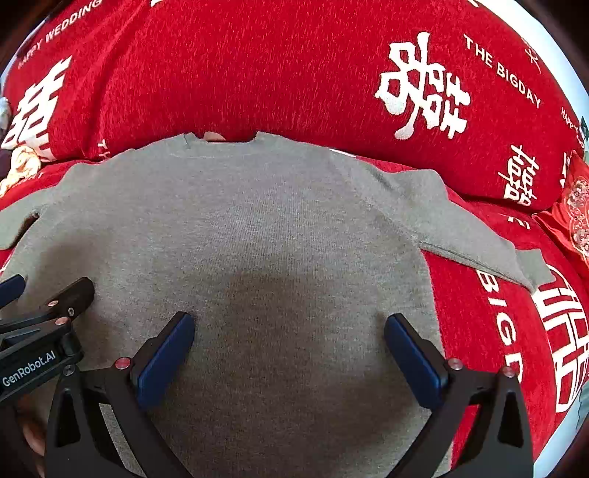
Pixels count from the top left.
point (x=415, y=359) or the red cover at (x=295, y=74) nearer to camera
Format: JSON

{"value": "point (x=415, y=359)"}

point (x=461, y=350) or point (x=255, y=142) nearer to camera
Format: JSON

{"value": "point (x=461, y=350)"}

point (x=374, y=378) or point (x=306, y=289) nearer to camera
Format: JSON

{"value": "point (x=374, y=378)"}

point (x=186, y=238) or point (x=159, y=134) nearer to camera
Format: JSON

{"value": "point (x=186, y=238)"}

I want to know how far point (x=186, y=238) is from the red cover at (x=295, y=74). Give it in mm. Format: JSON

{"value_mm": 253}

Please give distance of point (x=159, y=134) from point (x=306, y=289). Give it in mm. Format: JSON

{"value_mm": 351}

